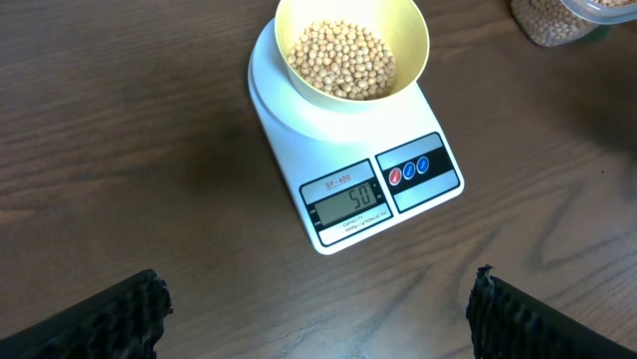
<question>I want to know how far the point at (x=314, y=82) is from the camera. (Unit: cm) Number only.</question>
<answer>25.7</answer>
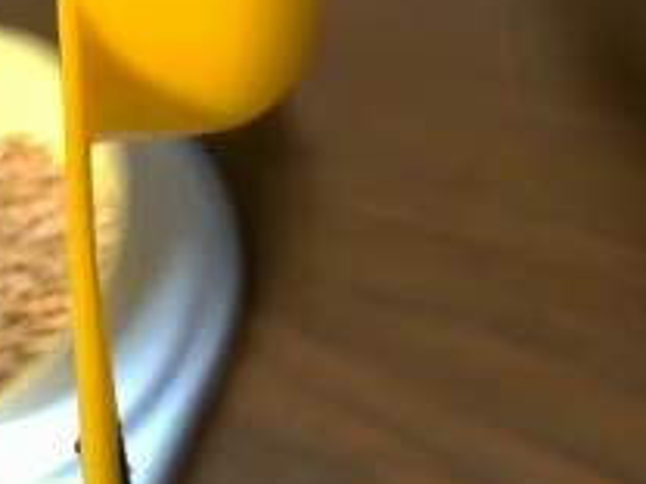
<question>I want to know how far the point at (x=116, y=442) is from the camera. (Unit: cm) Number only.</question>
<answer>8.5</answer>
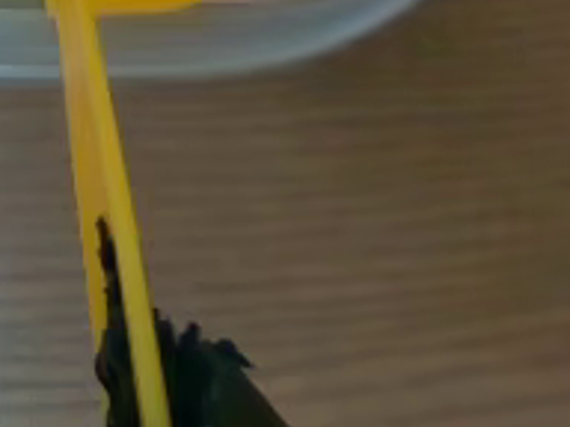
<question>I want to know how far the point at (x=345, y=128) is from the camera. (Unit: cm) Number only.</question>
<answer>24.4</answer>
